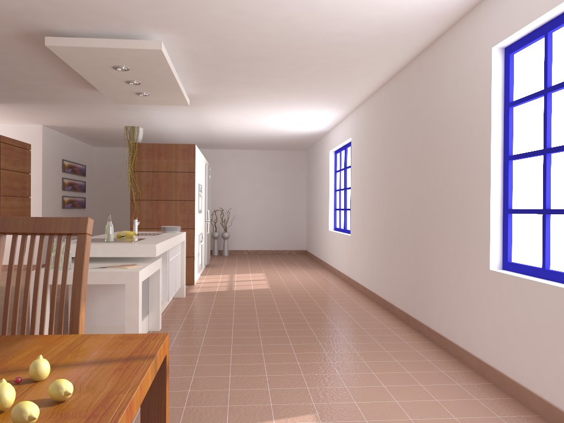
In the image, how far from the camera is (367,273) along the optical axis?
618 centimetres

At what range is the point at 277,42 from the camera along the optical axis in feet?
13.6

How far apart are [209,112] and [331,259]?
11.0 ft

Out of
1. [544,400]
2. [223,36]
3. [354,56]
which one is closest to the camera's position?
[544,400]

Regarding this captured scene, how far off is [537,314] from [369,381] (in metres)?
1.08

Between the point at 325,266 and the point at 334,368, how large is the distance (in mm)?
5741

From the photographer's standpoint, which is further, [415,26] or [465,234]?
[415,26]

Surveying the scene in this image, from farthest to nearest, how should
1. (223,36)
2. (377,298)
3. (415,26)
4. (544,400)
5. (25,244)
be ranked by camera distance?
1. (377,298)
2. (223,36)
3. (415,26)
4. (544,400)
5. (25,244)

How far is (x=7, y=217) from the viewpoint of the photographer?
162 cm

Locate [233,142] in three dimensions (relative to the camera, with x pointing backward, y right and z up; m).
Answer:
(-10.46, -1.03, 1.47)

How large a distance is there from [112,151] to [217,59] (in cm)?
758

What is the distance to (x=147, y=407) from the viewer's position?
1.33 metres

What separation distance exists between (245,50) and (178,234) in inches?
86.2

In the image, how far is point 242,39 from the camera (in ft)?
13.3

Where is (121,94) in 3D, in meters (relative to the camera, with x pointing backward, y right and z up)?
(-5.47, -1.79, 1.31)

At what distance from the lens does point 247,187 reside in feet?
38.4

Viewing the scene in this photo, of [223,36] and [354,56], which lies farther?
[354,56]

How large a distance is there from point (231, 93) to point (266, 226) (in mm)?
6020

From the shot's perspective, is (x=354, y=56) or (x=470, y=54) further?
(x=354, y=56)

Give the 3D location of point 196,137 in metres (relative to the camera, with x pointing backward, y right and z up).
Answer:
(-9.70, -1.70, 1.47)

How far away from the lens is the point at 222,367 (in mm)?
3361

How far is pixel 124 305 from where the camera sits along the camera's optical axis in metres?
3.89

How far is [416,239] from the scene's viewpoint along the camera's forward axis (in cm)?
448
